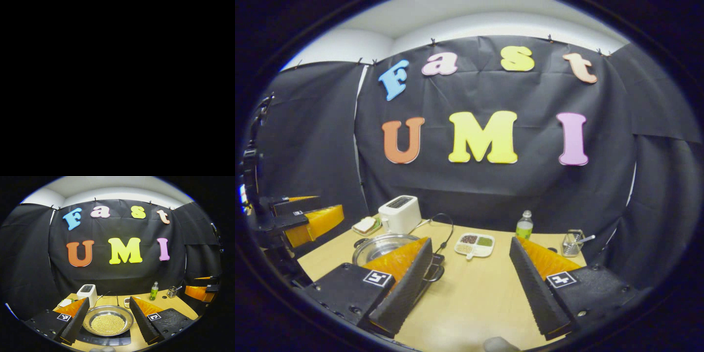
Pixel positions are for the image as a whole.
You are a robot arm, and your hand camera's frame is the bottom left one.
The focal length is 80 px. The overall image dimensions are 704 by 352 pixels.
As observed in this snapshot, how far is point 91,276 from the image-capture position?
2.551 feet

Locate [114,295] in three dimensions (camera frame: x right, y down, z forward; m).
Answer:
(-0.031, 0.372, 0.743)

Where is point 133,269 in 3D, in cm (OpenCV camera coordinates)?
(17.3, 7.1, 81.4)

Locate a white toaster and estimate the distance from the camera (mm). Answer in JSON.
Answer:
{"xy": [87, 292], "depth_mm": 532}

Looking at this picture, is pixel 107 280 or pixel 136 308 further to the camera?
pixel 107 280

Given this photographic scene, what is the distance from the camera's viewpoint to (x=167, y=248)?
0.805 metres

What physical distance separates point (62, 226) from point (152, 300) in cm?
132.4

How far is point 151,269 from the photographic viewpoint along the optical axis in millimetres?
832

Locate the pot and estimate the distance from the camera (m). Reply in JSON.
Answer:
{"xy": [108, 323], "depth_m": 0.317}

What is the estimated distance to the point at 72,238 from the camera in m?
0.719

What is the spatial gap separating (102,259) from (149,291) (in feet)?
2.315

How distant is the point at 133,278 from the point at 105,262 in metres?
0.356

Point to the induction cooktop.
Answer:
(104, 340)

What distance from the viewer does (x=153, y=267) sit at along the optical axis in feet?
2.725

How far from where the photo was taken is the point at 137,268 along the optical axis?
81.6cm

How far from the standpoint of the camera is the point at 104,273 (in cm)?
78.9

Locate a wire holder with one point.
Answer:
[171,291]

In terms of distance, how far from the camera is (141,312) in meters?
0.086

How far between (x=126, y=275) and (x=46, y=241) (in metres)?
1.043

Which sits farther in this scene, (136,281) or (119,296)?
(136,281)

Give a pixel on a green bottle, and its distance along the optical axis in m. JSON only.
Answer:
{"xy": [153, 291], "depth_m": 0.573}

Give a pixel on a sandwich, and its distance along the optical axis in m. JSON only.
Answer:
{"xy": [65, 302], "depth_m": 0.480}

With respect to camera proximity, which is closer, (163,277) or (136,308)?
(136,308)
